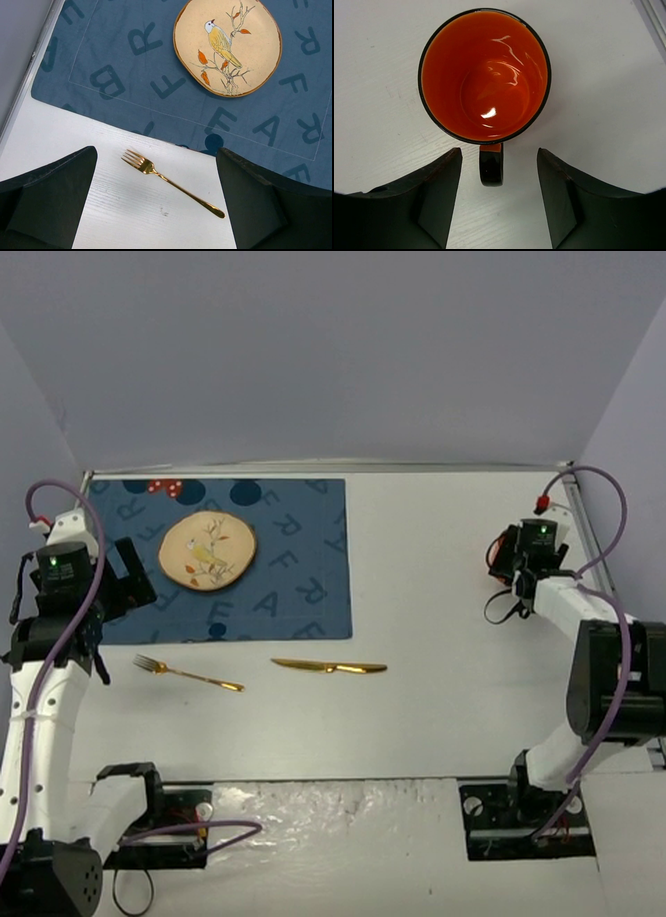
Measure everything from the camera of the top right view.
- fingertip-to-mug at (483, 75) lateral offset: left by 15 mm
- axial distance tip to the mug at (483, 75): 97 mm
